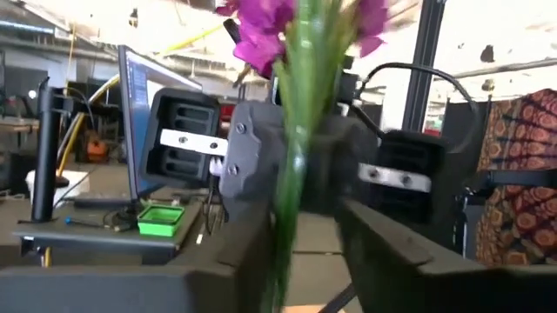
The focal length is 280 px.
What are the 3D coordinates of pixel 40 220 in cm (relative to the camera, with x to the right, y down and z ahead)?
(-70.7, 18.0, 81.9)

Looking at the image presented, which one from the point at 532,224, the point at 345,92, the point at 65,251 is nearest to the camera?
the point at 345,92

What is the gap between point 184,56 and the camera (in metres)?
4.415

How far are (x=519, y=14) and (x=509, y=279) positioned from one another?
468.3 cm

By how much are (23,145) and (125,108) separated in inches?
156.57

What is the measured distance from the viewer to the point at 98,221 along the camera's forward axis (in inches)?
33.39

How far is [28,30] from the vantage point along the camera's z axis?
12.437ft

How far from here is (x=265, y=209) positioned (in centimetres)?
9.1

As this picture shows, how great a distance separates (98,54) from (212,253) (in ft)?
17.023

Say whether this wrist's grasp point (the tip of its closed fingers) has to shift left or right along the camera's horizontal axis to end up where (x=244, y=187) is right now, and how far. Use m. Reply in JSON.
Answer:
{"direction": "left", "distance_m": 0.028}

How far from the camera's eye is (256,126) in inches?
5.74

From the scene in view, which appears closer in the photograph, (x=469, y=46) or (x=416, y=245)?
(x=416, y=245)

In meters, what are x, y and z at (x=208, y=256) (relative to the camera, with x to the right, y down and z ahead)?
(-0.016, 0.021, 0.062)

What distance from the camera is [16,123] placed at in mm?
3699

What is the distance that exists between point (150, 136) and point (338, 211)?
124 mm

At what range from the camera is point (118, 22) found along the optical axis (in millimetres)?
4183

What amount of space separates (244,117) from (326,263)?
2825 mm

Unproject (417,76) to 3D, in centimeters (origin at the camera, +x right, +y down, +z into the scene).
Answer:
(28.7, -17.5, 59.0)

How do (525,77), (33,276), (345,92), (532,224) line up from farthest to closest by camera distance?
(525,77) → (532,224) → (345,92) → (33,276)

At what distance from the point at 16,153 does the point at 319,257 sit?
12.038 ft

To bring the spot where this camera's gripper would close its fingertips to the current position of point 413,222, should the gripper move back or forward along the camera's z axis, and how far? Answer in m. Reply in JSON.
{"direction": "forward", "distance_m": 0.064}

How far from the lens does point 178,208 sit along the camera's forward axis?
937mm

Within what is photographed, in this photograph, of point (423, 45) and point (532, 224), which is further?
point (532, 224)

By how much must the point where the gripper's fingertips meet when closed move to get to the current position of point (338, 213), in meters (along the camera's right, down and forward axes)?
(0.011, 0.001, -0.003)

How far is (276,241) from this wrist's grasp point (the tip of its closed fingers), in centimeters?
1.8

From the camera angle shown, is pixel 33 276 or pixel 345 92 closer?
pixel 33 276

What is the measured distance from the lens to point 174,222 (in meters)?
0.843
